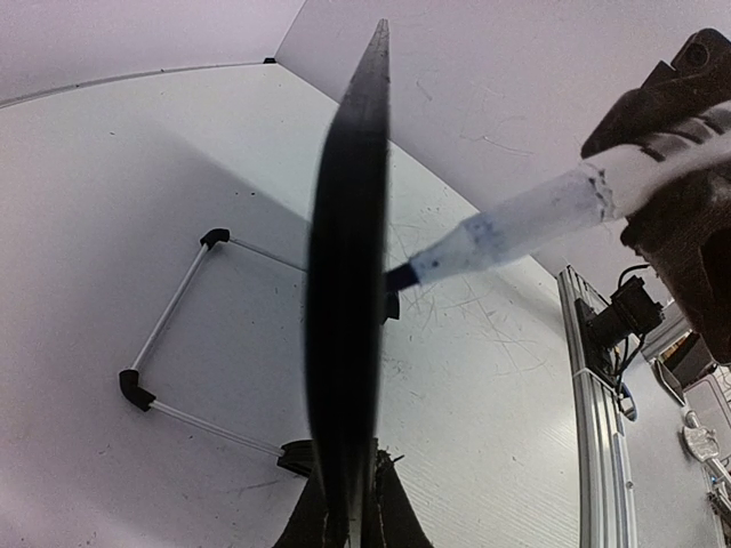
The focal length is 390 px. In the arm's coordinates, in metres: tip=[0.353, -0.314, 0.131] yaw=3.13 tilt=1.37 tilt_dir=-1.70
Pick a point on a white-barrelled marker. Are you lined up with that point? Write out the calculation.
White-barrelled marker: pixel (514, 223)
Spot straight below the gripper: (357, 463)
Gap right in the picture: about -0.018 m, after correcting for the viewing angle (in raw pixels, the point is right of the landing spot)
Gap up in the picture: about 0.000 m
Picture right, in the arm's axes = (cos(yaw), sin(yaw)) = (cos(3.13), sin(3.13)) = (-1.000, 0.012)
Picture up, in the arm's axes = (-sin(yaw), cos(yaw)) = (-0.012, -1.000)
Move = gap right * picture right + gap up * picture up = -0.018 * (-1.000, 0.012) + 0.000 * (-0.012, -1.000) = (0.018, 0.000) m
New position = tip + move = (0.353, -0.314) + (0.018, 0.000) = (0.371, -0.314) m
Length of the move = sqrt(0.018^2 + 0.000^2) = 0.018 m
Lined up (within 0.02 m)? 0.018 < 0.02, so yes
